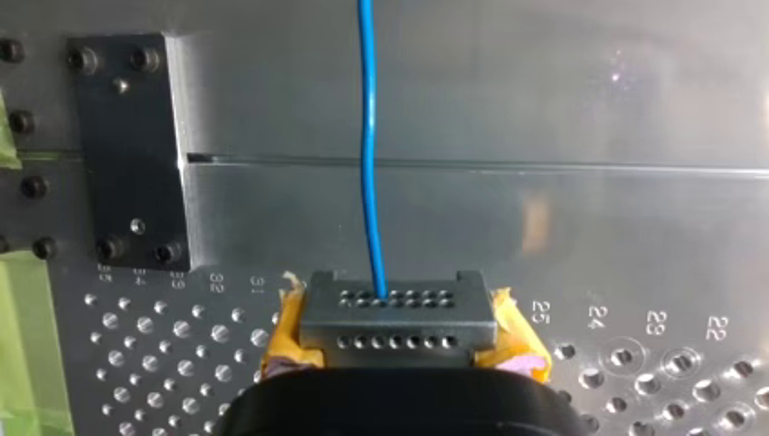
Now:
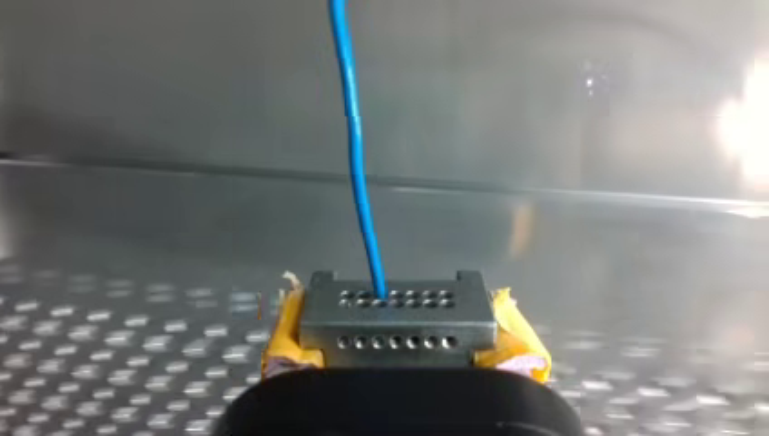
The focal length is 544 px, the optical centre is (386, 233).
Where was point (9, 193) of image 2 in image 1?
[222, 195]
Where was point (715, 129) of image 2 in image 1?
out of view
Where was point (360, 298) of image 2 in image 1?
on the gripper
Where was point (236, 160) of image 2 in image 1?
[491, 151]
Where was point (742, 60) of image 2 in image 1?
out of view
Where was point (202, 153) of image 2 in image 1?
[450, 145]
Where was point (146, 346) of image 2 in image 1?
hidden
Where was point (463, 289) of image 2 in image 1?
on the gripper
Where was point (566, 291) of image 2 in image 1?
out of view
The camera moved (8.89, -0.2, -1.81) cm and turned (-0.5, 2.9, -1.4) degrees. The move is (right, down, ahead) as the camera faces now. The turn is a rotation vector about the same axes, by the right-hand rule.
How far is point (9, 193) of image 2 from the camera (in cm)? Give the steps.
Match in image 1: (222, 195)
Lens distortion: small
Corrected for the turn = (222, 195) rotated by (0.5, -2.9, 1.4) degrees = (192, 185)
Disparity in x = 192 - 9 = 183 px
Pixels from centre = 192 - 386 = -194 px
Depth = (focal length * move right - pixels from centre * move ahead) / disparity = (544 * 8.89 - (-194) * (-1.81)) / 183 = (4836.16 - 351.14) / 183 = 4485.02 / 183 = 24.5 cm
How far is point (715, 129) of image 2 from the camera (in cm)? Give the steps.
Match in image 1: out of view, so can't triangulate
Depth by eye: about 17.8 cm
